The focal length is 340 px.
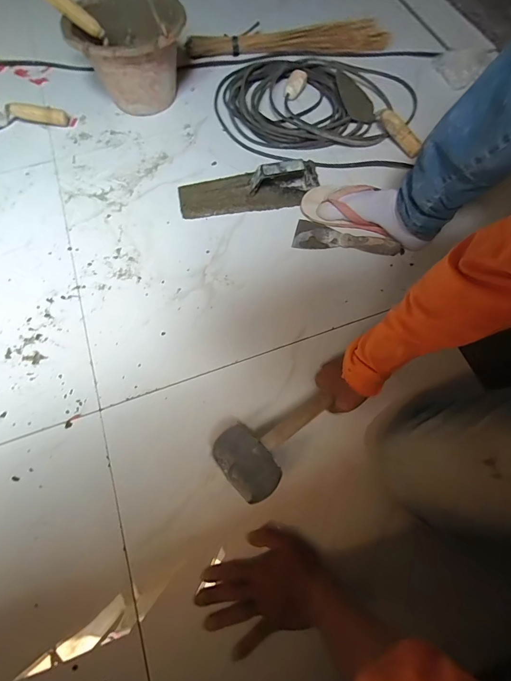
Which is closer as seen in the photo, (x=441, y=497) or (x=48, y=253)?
(x=441, y=497)

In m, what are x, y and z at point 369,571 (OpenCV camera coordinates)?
(0.156, 0.316, 0.476)

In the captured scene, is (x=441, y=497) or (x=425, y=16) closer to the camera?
(x=441, y=497)

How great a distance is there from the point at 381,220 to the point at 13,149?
2.813 feet

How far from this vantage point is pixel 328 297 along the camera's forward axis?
0.630m

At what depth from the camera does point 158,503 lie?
50.7cm

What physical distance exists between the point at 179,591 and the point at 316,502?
0.719ft

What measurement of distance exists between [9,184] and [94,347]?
1.580 feet

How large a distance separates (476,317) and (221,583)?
1.460 ft

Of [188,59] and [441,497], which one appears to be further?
[188,59]

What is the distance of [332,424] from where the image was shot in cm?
54.7

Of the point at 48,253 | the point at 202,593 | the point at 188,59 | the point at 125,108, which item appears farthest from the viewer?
the point at 188,59

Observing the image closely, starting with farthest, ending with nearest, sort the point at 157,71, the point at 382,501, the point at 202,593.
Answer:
the point at 157,71 > the point at 382,501 > the point at 202,593

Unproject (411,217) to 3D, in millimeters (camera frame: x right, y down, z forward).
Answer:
(269, -214, 584)

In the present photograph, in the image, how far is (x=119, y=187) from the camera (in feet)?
2.450

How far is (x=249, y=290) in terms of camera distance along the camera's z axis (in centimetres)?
63.8

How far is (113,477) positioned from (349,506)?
1.169 feet

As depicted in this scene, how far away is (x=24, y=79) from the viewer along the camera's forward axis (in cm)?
91.5

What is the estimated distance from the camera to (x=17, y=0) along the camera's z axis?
1.027 metres

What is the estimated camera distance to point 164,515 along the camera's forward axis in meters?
0.501

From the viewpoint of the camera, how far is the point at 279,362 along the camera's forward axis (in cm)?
59.0

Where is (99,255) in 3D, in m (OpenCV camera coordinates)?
(-0.311, -0.169, 0.673)

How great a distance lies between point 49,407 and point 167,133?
665mm
